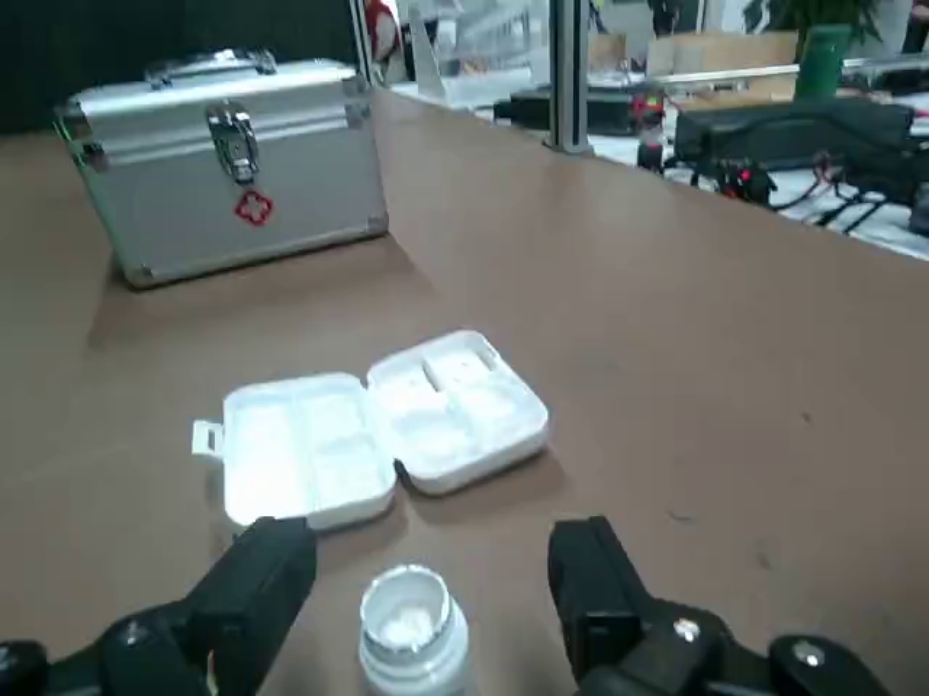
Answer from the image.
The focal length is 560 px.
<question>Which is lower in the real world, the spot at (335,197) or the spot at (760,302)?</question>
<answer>spot at (760,302)</answer>
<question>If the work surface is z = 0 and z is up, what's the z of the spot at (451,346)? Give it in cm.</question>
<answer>1.8</answer>
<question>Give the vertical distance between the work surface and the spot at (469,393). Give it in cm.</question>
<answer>2.0</answer>
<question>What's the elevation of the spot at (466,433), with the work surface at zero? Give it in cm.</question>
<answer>1.8</answer>
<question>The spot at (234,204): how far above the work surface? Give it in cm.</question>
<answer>6.2</answer>
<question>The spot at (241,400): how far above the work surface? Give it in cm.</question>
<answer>2.3</answer>
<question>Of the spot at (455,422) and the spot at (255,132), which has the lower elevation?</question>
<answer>spot at (455,422)</answer>
